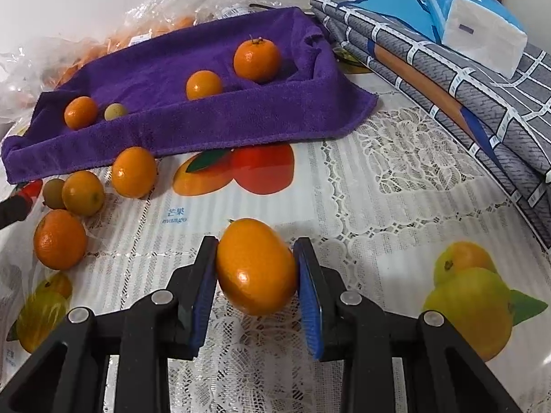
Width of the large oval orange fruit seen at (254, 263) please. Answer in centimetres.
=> 2.9
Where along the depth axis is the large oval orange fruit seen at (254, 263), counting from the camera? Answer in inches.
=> 3.7
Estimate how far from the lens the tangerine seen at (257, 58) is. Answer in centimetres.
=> 22.4
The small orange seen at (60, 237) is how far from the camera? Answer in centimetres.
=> 14.1
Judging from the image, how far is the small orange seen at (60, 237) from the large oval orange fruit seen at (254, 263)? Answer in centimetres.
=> 13.3
